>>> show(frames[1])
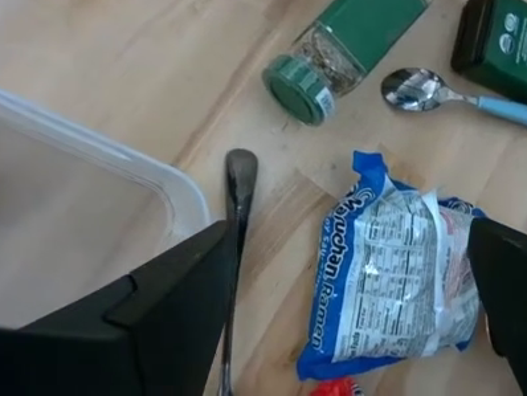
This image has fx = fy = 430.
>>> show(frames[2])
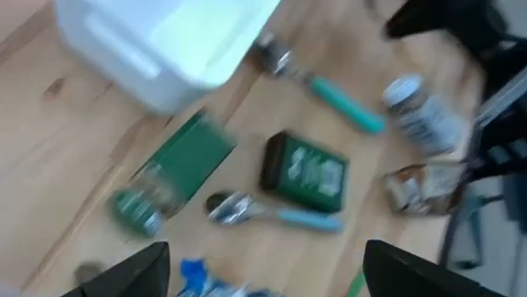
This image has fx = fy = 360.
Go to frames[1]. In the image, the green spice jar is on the right.
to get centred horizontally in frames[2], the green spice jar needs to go right.
